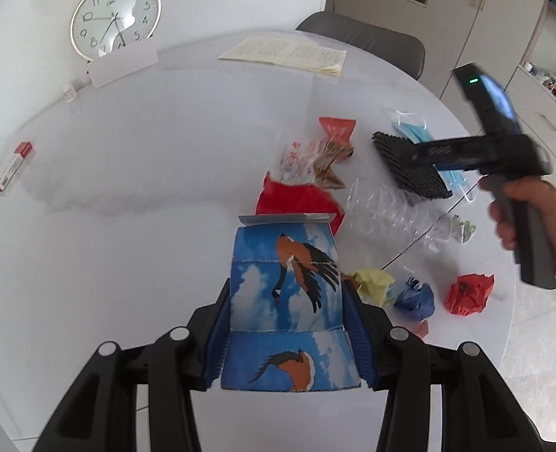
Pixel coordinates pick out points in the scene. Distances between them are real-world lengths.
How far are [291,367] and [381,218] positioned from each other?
255mm

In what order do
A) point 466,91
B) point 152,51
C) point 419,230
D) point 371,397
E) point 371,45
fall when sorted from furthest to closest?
point 371,45
point 152,51
point 419,230
point 371,397
point 466,91

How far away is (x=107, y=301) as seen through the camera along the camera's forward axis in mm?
222

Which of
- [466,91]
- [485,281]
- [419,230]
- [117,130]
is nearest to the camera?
[466,91]

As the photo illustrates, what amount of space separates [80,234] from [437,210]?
0.50m

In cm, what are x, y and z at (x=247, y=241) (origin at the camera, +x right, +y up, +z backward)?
(-1.5, -0.7, -11.9)

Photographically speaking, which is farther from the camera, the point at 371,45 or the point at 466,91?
the point at 371,45

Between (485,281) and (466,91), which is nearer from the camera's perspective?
(466,91)

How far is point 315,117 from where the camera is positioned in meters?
0.40

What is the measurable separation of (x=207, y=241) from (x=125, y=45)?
61.9cm

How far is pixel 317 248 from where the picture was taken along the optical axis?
11.6cm

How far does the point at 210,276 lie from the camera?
0.25m

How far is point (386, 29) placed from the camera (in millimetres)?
637

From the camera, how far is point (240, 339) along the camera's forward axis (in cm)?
9.1

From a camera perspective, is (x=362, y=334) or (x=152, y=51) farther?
(x=152, y=51)

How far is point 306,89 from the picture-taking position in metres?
0.45

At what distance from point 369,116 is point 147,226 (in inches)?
16.04

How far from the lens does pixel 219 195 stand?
0.984ft

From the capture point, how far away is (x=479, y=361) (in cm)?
5.0

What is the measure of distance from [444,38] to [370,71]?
4.755 ft

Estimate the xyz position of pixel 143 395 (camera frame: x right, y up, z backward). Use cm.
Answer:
(-13.3, -16.4, -17.8)

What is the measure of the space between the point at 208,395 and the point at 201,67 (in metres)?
0.62

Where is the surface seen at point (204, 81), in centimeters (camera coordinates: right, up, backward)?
(-15.7, 30.2, -45.1)
